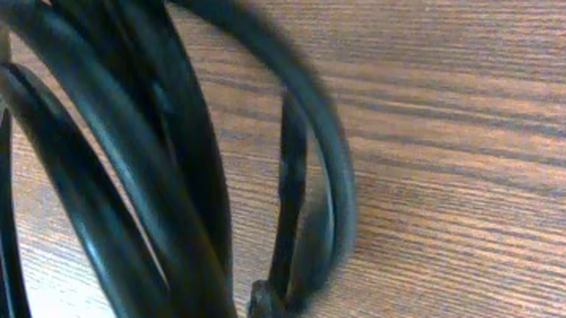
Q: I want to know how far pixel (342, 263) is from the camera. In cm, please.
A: 18.8
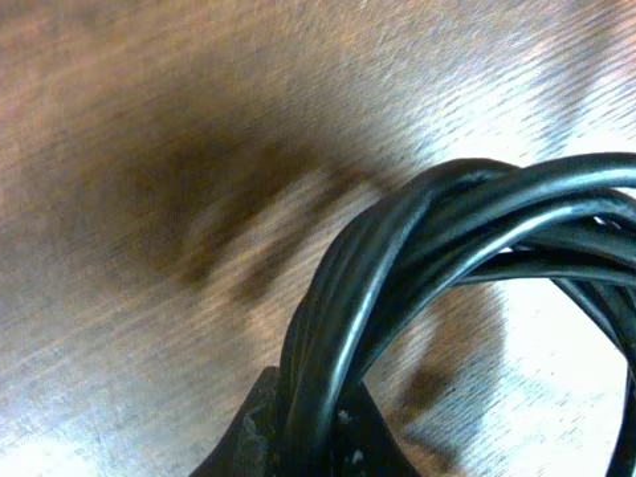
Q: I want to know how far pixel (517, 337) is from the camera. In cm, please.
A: 13.7
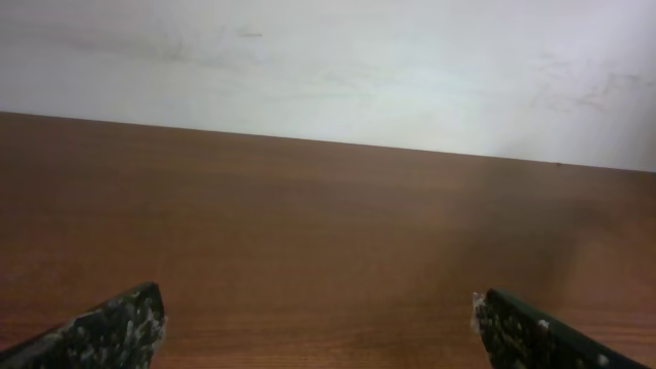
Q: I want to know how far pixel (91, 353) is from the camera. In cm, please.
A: 6.5
